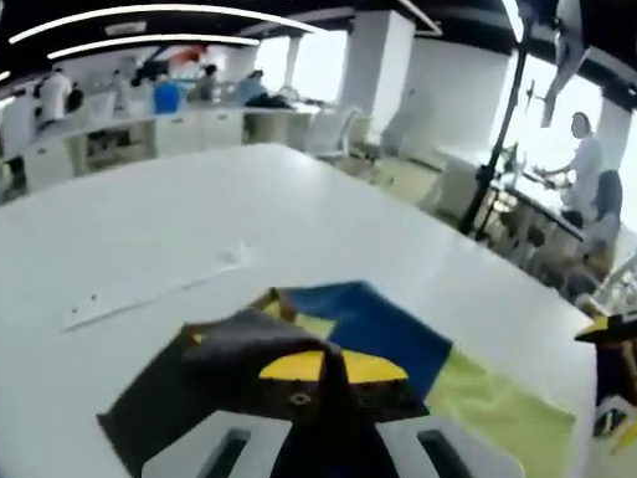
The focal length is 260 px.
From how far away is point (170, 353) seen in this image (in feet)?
0.703

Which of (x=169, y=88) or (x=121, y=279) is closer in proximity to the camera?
(x=121, y=279)

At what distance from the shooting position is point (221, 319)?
26.6cm

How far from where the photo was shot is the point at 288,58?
516.3cm

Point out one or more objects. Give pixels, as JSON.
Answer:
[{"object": "dark sleeve", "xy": [215, 378]}]

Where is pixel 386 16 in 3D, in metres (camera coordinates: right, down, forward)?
(1.035, -3.557, 2.997)

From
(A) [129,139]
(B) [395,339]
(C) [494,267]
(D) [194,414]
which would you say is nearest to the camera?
(D) [194,414]

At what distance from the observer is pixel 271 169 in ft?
2.340

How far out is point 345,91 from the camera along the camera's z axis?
407.9 centimetres

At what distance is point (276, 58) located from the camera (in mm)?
5219

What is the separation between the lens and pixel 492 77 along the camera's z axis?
294.3 cm

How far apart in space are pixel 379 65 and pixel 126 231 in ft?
14.129

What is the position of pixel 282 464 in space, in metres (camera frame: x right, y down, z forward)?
(-0.009, 0.054, 0.046)

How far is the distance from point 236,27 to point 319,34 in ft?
6.885

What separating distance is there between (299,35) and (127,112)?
4.937m

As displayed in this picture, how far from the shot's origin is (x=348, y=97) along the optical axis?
160.49 inches

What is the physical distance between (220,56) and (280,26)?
1.552 meters
